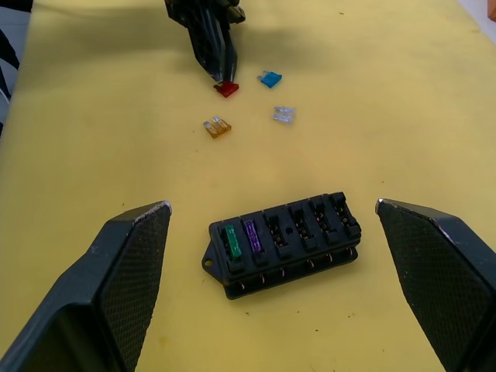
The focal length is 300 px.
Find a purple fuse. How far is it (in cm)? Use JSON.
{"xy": [249, 224], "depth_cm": 18.1}
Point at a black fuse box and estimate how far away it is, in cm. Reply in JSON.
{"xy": [262, 249], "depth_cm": 17.7}
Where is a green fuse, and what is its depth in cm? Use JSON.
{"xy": [229, 229], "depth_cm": 17.8}
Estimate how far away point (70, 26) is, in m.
0.293
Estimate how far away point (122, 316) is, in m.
0.066
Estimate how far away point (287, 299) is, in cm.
19.4
